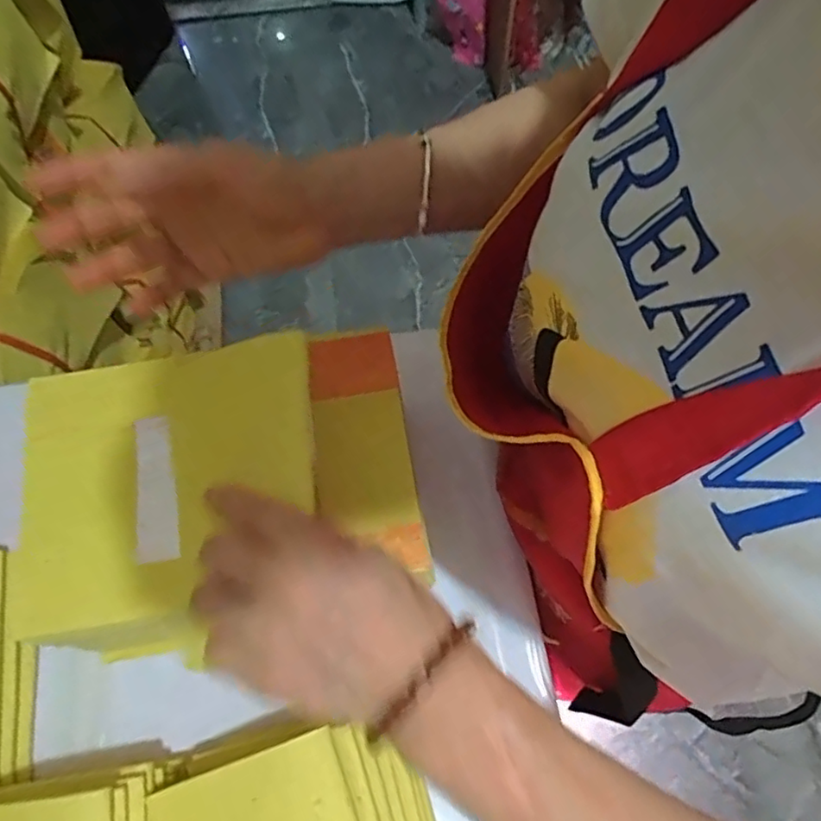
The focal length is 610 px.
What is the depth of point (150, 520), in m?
0.340
